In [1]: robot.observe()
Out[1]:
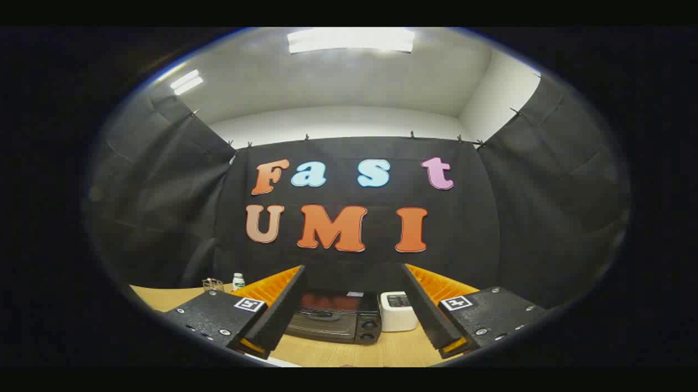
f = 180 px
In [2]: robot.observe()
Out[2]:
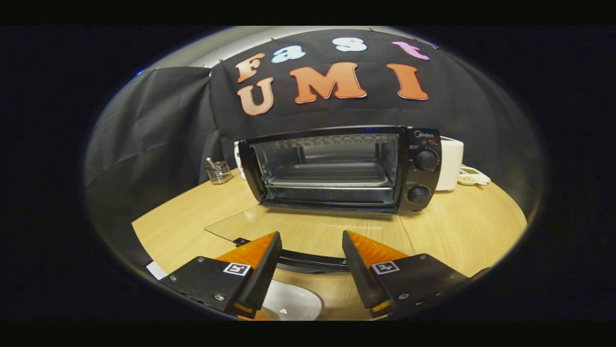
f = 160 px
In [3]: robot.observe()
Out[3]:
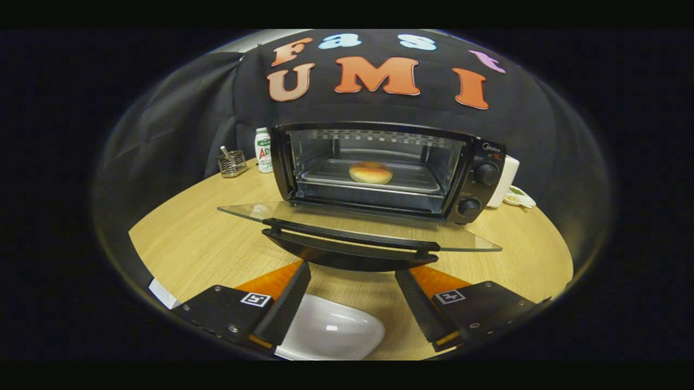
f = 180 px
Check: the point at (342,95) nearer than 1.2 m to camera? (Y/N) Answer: Y
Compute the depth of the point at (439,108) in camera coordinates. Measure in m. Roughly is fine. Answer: 0.59 m
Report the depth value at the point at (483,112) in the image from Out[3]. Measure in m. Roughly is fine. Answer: 0.52 m
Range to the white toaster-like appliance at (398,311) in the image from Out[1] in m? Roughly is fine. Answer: 0.41 m
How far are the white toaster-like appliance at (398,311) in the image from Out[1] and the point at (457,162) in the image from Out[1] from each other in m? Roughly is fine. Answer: 1.06 m
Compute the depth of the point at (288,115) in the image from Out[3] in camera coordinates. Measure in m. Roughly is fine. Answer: 0.80 m
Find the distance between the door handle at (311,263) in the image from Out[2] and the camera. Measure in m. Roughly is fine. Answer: 0.17 m
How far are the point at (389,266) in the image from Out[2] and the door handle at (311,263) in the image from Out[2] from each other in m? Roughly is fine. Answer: 0.12 m
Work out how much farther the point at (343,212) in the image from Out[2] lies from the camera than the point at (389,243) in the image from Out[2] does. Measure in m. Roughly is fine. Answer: 0.08 m
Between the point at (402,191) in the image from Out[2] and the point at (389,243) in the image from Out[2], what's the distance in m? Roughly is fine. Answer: 0.10 m
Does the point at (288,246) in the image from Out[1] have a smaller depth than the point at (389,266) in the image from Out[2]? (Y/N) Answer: N
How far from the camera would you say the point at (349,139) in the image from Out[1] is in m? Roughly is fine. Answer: 1.19 m
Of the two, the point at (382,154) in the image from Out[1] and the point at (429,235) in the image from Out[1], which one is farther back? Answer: the point at (382,154) in the image from Out[1]
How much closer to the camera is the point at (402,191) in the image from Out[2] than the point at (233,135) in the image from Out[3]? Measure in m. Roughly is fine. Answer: 0.65 m
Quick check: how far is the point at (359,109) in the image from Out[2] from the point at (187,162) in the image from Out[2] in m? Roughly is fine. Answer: 1.16 m
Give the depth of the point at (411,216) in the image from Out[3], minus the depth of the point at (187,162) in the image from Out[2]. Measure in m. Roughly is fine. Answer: -0.54 m
